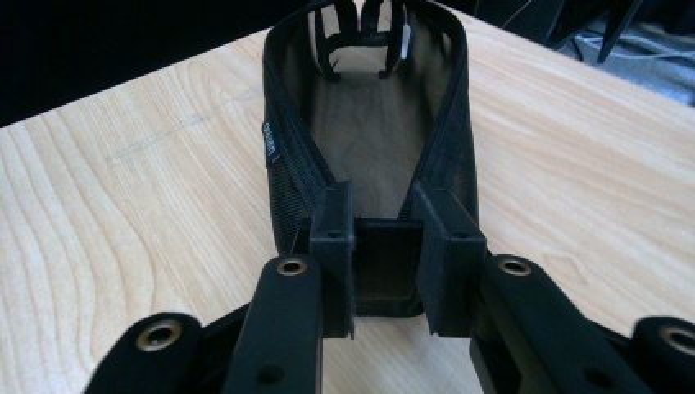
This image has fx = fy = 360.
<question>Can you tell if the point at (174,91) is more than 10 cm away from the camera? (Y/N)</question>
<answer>Y</answer>
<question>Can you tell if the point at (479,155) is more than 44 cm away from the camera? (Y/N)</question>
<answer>N</answer>
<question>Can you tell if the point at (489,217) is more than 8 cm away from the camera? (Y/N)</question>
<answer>Y</answer>
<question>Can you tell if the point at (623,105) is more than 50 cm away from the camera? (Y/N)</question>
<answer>N</answer>
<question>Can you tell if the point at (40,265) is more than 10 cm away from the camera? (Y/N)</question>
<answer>Y</answer>
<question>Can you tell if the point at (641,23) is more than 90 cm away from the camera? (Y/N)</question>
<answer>Y</answer>
